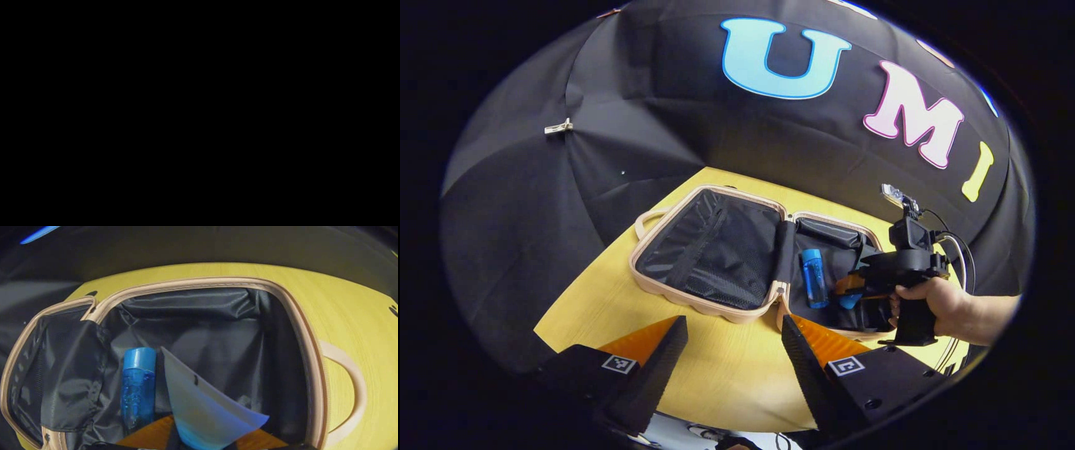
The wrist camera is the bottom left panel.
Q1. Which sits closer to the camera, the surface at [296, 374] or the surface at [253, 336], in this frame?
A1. surface at [296, 374]

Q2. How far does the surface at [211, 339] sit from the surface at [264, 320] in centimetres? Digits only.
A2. 7.9

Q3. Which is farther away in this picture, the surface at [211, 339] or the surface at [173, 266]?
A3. surface at [173, 266]

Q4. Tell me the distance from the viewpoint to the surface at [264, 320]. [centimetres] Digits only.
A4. 19.7

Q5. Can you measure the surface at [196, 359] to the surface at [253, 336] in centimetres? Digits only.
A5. 8.2

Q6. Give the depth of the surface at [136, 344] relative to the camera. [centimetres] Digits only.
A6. 20.1

